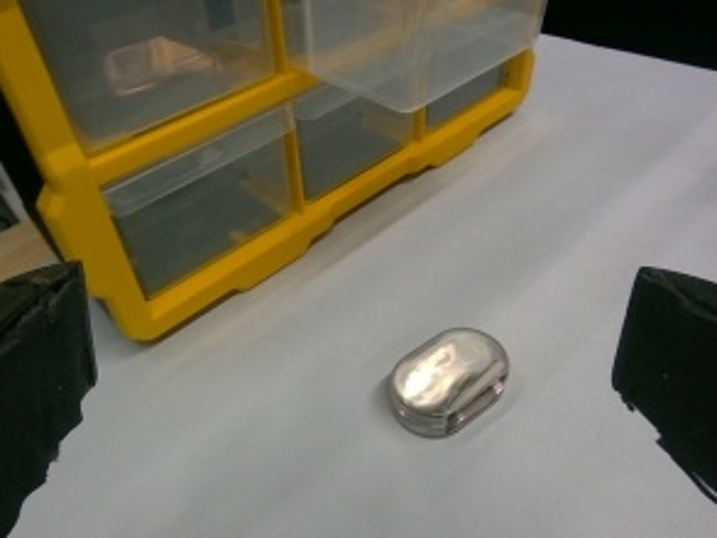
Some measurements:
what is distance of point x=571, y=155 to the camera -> In this image, the depth of point x=571, y=155 is roughly 44.3 cm.
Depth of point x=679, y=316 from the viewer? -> Point x=679, y=316 has a depth from the camera of 8.0 cm.
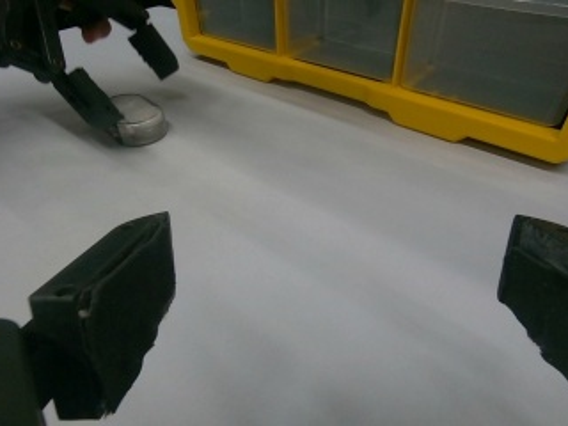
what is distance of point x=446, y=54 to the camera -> In this image, the depth of point x=446, y=54 is roughly 26.6 cm.
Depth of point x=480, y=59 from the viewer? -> Point x=480, y=59 has a depth from the camera of 25.3 cm.
